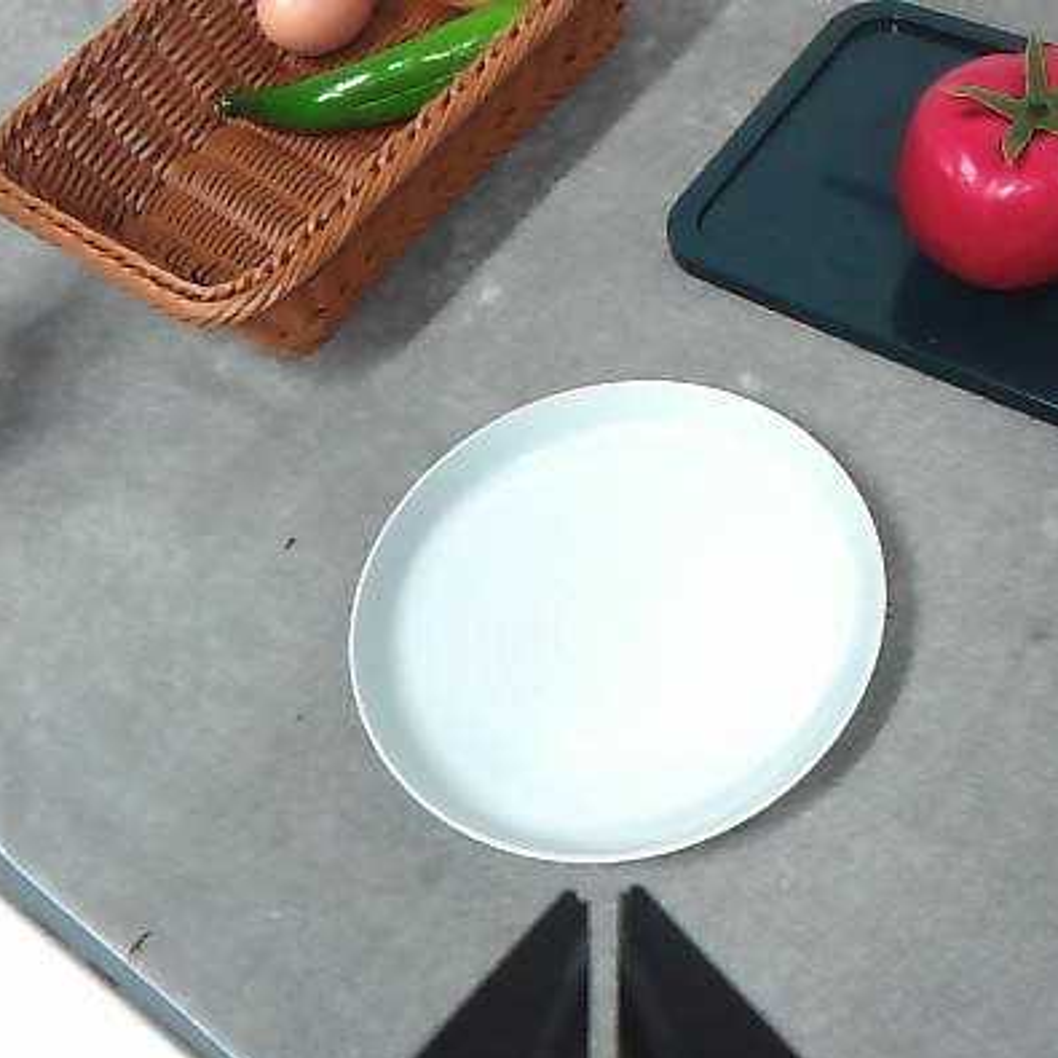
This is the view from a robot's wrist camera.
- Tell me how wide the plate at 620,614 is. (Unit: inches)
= 7.3
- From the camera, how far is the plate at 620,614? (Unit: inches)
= 16.6
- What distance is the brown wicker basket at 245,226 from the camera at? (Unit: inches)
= 21.7
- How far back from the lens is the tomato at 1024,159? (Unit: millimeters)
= 397
